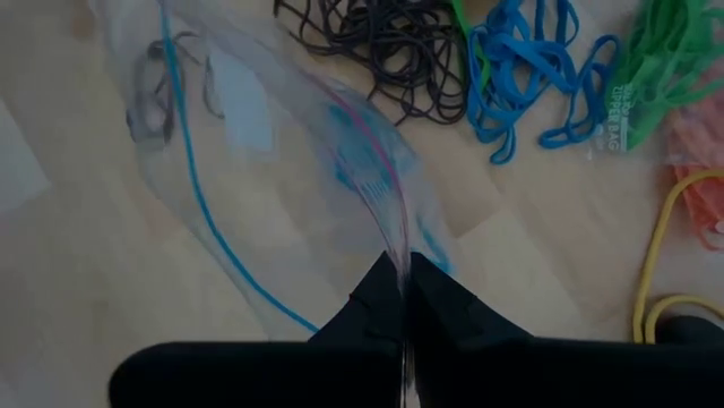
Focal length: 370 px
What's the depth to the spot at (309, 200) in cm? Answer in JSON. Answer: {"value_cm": 25.1}
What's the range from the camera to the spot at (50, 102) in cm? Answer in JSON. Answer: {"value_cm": 26.0}
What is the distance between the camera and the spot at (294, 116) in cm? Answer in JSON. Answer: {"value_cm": 25.5}
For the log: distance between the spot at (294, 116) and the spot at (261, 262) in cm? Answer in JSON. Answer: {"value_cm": 10.2}
